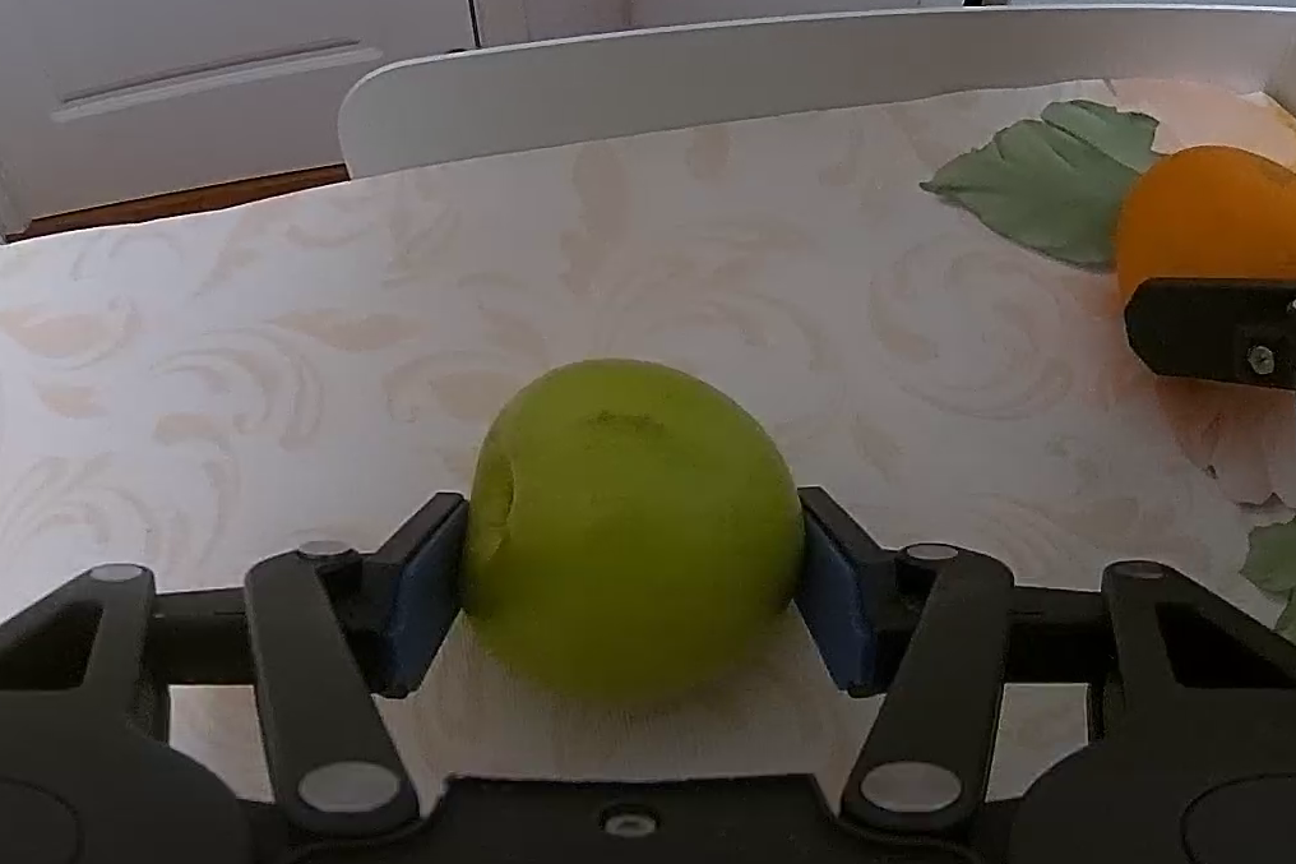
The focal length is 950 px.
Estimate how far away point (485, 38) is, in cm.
120.0
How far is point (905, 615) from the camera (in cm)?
10.3
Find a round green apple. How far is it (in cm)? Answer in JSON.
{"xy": [638, 536], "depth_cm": 11.7}
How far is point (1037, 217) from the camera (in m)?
0.22
